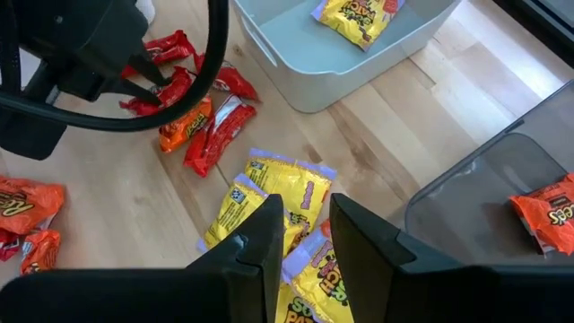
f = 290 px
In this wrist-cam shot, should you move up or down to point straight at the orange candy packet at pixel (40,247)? Down.
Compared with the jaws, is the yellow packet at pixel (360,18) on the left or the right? Right.
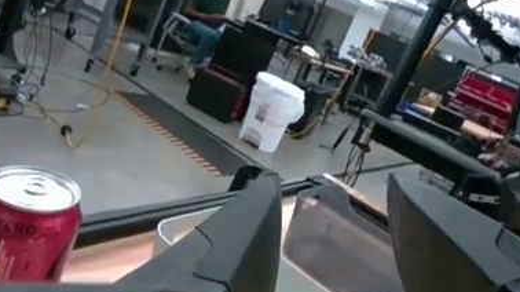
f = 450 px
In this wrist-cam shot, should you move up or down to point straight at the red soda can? Down.
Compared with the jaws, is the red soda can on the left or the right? Left.
